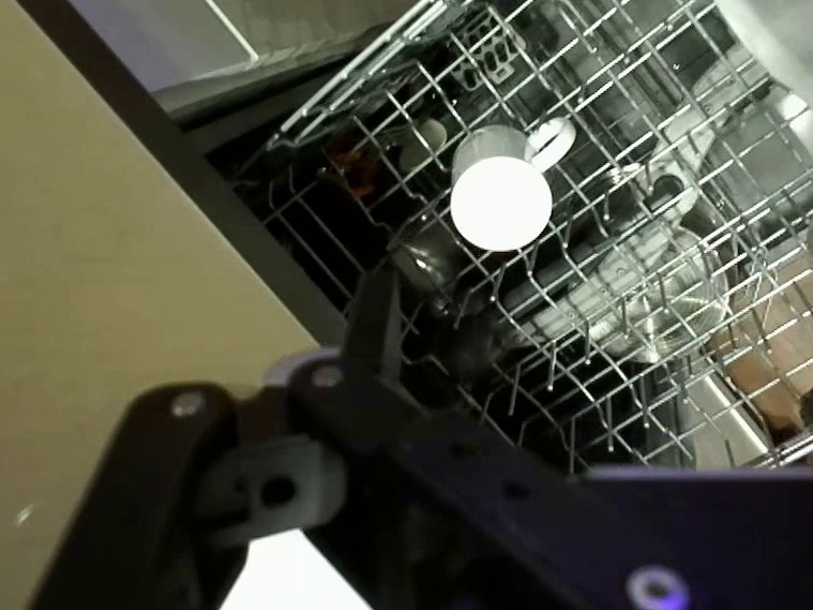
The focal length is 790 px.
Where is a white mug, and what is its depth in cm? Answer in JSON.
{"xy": [500, 197], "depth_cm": 62.9}
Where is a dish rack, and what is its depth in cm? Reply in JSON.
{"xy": [599, 93], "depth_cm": 71.2}
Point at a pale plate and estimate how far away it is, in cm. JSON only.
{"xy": [789, 14], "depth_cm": 55.6}
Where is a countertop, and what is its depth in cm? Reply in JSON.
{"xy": [47, 213], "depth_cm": 45.5}
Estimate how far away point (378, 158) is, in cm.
76.6
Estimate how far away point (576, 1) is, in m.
0.723
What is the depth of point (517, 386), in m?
0.745
